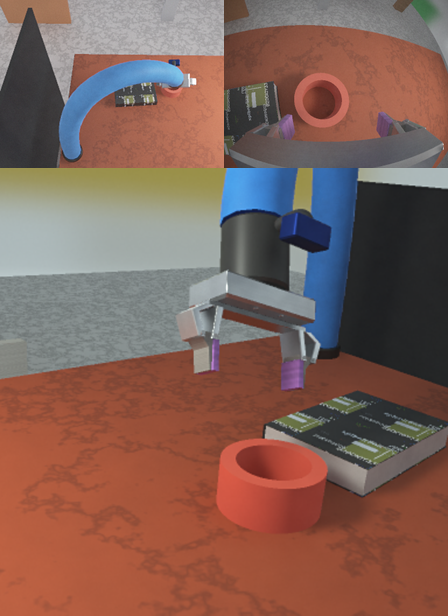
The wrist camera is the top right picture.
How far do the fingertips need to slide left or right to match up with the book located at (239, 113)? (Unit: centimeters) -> left: 19
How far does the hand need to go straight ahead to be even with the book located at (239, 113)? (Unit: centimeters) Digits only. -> 3
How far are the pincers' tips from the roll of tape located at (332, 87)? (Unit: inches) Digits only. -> 5
